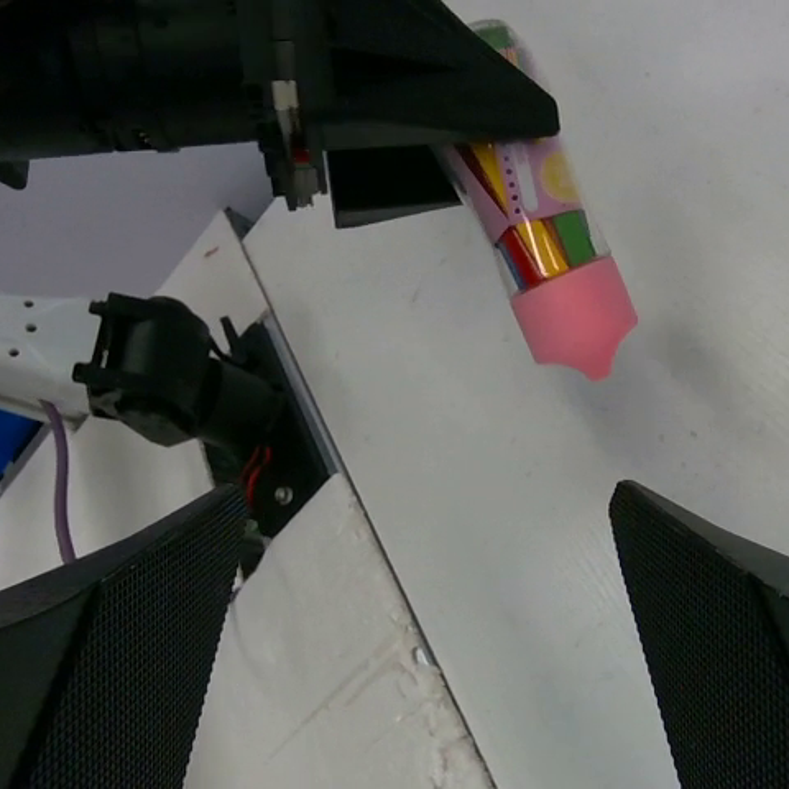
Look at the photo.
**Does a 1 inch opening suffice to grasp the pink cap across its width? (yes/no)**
No

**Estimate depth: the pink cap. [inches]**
About 9.0 inches

